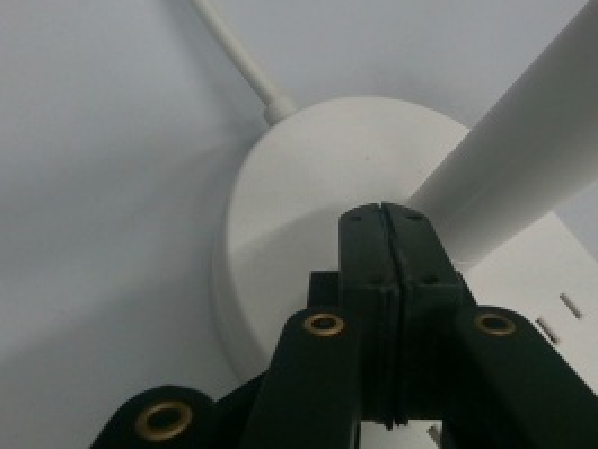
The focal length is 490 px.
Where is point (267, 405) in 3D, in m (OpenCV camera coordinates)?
(-0.003, 0.020, 0.056)

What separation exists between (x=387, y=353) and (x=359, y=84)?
137 millimetres

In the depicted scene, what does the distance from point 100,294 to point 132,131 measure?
5.2cm

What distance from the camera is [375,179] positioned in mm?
131

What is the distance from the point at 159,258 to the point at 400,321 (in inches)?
3.22

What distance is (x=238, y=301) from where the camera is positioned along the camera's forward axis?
107 mm

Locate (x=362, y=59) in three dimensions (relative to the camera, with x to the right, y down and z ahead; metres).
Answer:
(0.026, -0.067, 0.197)

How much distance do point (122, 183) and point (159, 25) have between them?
66 mm

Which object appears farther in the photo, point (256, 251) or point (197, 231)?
point (197, 231)

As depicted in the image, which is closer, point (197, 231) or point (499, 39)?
point (197, 231)

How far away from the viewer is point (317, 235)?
11.8cm

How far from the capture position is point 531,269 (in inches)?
5.19

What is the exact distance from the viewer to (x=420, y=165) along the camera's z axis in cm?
13.8

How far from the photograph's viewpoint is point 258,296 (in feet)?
0.35

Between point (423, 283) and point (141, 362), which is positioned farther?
point (141, 362)

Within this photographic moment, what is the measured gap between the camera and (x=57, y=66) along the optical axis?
156 millimetres

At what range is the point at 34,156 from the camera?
0.14m

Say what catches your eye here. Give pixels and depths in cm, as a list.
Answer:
- strip (308,170): 12.6 cm
- tube (587,80): 6.6 cm
